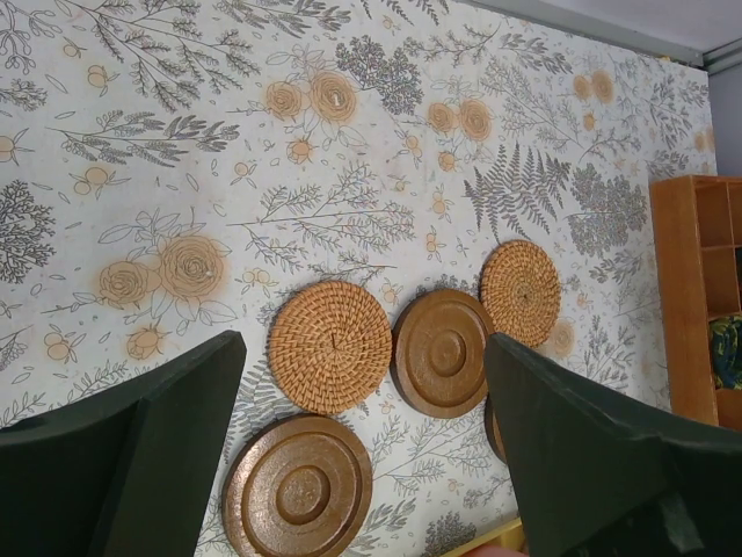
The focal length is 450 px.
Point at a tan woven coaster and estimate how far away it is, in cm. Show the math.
Position in the image: (331, 335)
Endpoints: (279, 385), (382, 308)
Apparent span = √((382 − 279)² + (385 − 308)²) = 129 px
Real span ≈ 9.7 cm
Distance = focal length × real span / apparent span = 450 × 9.7 / 129 = 33.8 cm
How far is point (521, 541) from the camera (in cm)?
42.2
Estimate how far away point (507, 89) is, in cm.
44.8
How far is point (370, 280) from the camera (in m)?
0.361
